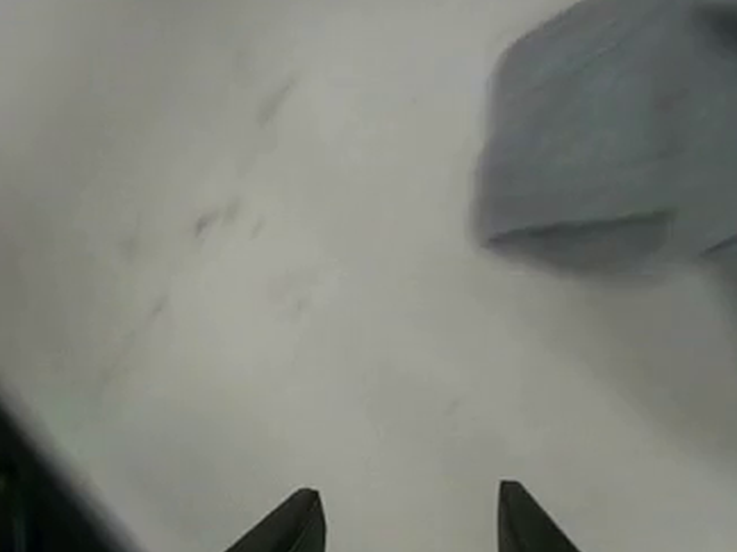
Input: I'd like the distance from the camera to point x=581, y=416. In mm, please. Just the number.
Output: 223
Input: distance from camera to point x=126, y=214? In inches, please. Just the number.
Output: 13.4
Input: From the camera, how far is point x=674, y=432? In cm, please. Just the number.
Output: 20.8
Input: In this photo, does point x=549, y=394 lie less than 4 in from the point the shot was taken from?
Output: No.
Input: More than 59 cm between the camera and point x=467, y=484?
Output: No.
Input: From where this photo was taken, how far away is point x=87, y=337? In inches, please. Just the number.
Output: 13.8
